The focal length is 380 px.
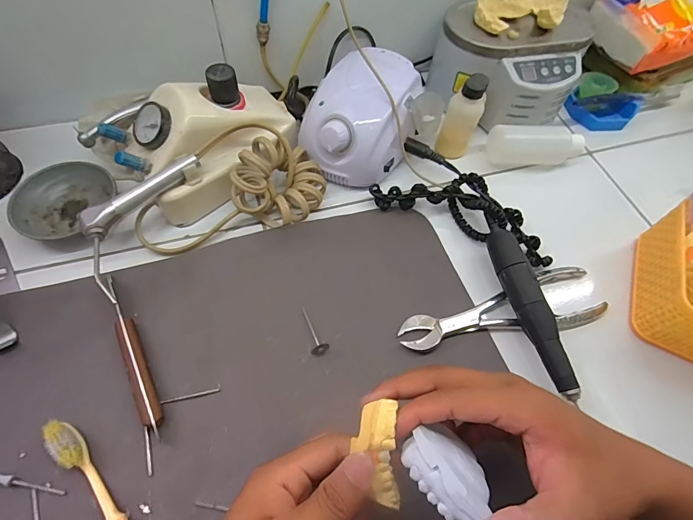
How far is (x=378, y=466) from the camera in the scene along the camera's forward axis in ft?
0.699

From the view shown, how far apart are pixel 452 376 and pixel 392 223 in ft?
0.628

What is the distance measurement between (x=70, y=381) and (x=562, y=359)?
38.6cm

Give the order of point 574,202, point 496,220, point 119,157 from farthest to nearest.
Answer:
point 574,202
point 496,220
point 119,157

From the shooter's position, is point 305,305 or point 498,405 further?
point 305,305

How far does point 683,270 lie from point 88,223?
492 mm

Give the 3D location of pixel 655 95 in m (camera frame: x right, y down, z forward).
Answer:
(0.409, -0.218, 0.502)

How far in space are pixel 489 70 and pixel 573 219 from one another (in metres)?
0.230

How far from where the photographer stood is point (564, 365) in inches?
11.93

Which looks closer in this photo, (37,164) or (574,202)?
(37,164)

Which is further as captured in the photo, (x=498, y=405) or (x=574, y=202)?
(x=574, y=202)

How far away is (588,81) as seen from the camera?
1.607 feet

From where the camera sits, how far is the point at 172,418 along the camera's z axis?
0.287 m

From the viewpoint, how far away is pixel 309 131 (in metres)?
0.391

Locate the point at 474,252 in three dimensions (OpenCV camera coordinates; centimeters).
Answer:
(12.6, -0.8, 37.6)

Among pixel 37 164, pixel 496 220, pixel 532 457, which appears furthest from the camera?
pixel 37 164

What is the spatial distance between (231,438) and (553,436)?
0.700ft

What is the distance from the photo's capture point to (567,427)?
0.210 meters

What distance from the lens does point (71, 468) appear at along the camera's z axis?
0.259 meters

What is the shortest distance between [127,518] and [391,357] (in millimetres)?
213

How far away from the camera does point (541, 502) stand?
0.182m

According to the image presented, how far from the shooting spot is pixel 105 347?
1.005ft

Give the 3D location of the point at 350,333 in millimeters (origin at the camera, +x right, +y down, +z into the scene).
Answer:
(3, 64, 330)
